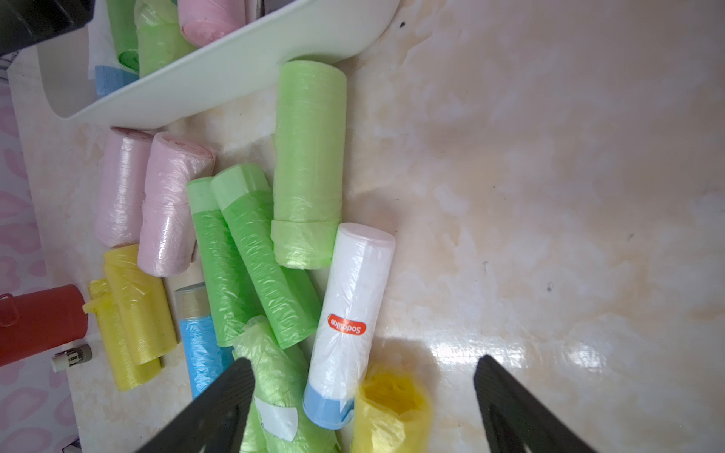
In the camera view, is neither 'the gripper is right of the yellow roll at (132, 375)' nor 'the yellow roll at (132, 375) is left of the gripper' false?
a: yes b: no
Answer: a
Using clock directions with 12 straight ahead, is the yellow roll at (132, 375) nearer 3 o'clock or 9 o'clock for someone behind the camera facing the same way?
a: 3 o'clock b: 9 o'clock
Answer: b
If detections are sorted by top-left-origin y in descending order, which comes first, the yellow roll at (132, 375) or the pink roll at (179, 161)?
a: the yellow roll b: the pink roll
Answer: a
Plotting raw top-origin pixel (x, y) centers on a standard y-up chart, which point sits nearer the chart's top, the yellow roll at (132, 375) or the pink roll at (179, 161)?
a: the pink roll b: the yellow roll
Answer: b
